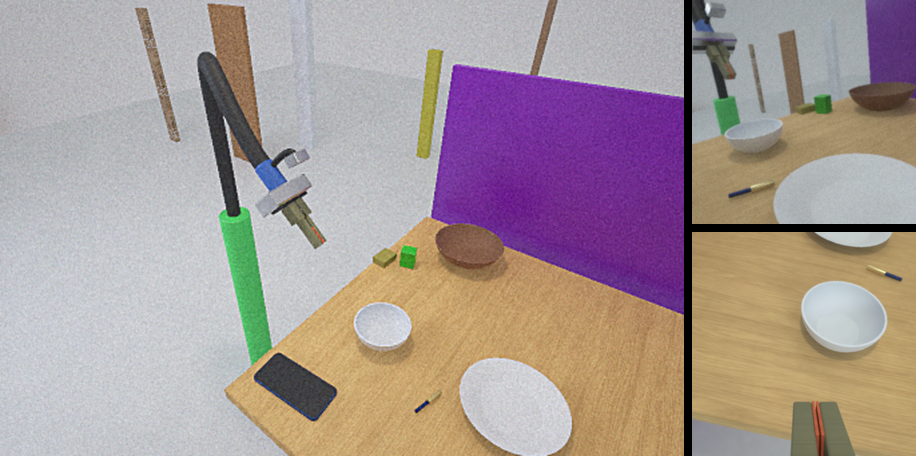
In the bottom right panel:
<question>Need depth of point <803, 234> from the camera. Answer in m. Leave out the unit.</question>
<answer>0.504</answer>
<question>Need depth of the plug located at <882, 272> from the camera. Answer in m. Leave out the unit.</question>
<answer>0.456</answer>
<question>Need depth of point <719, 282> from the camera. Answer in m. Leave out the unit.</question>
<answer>0.405</answer>
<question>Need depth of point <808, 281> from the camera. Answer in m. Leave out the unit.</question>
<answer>0.432</answer>
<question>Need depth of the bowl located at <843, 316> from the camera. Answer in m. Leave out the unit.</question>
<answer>0.392</answer>
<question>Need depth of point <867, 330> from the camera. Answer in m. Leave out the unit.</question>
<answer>0.371</answer>
